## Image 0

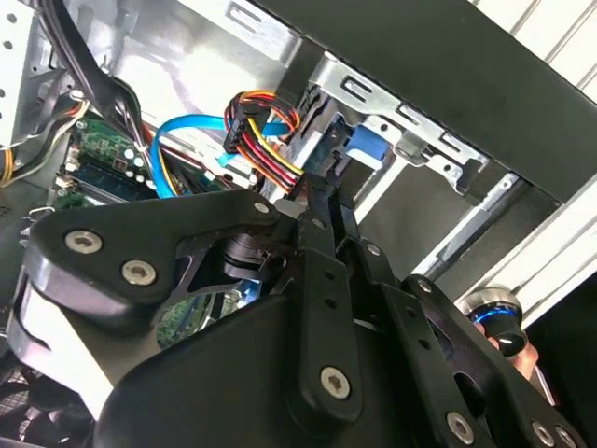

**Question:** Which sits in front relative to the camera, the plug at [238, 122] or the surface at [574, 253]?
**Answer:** the plug at [238, 122]

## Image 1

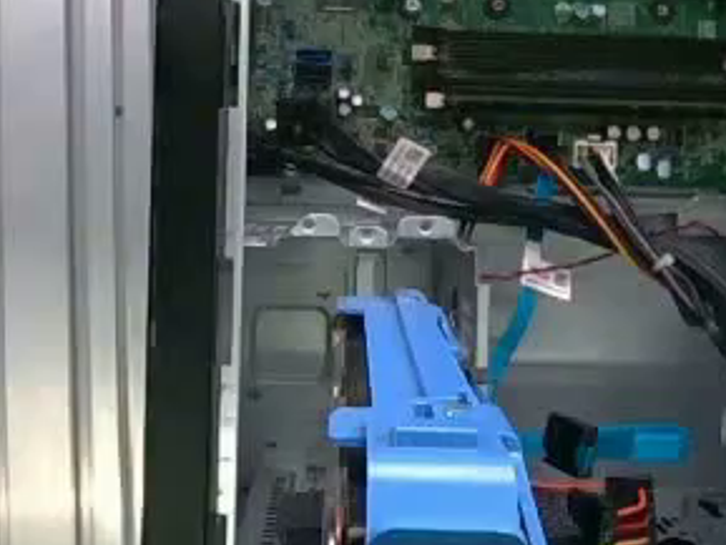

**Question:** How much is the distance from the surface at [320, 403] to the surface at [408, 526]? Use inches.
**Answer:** 14.2 inches

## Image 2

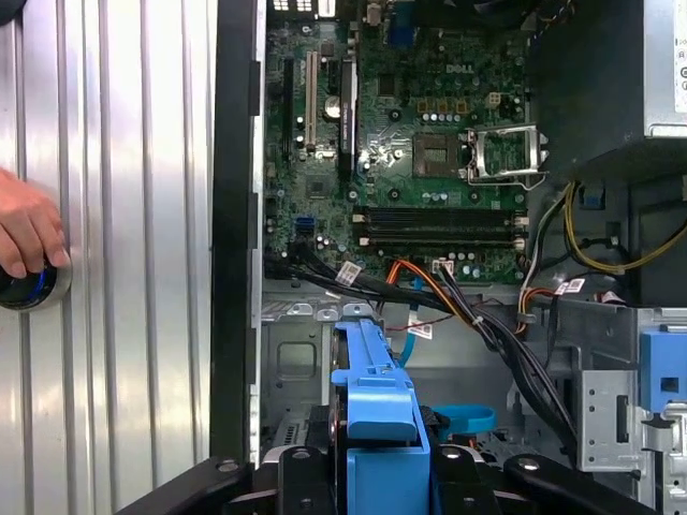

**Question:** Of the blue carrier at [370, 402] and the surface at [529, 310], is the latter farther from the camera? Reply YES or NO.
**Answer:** YES

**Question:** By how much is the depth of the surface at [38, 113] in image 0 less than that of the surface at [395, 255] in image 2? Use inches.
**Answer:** 6.3 inches

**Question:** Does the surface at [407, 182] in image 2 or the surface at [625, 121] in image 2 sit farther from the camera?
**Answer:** the surface at [407, 182] in image 2

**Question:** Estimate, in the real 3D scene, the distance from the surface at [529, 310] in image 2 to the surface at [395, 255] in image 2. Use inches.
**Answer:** 5.3 inches

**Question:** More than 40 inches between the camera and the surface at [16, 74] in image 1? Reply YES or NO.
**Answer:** NO

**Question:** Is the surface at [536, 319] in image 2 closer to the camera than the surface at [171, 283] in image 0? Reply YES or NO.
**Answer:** NO

